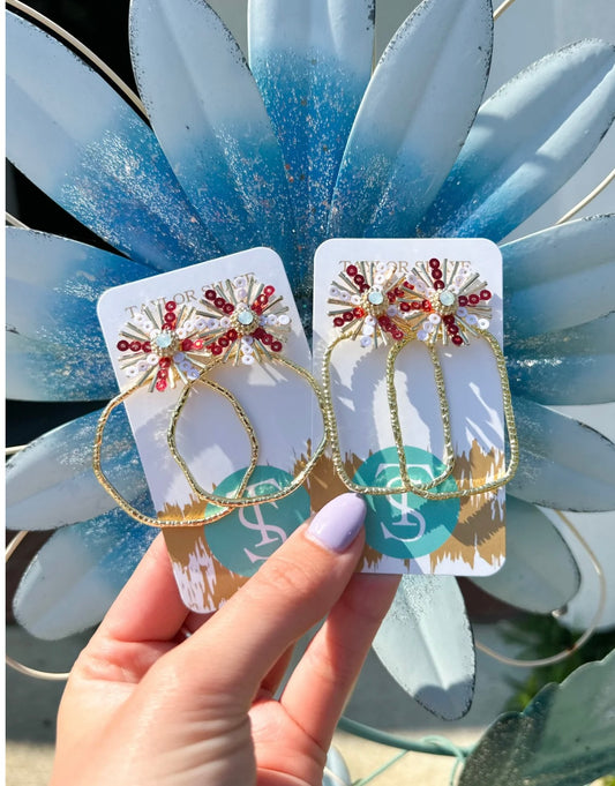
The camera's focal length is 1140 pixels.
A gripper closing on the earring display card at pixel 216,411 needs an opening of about 1.9 inches.
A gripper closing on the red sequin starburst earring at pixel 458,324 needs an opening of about 1.0 inches.
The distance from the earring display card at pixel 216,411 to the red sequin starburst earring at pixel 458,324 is 2.7 inches.
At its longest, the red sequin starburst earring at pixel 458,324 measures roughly 2.5 inches.
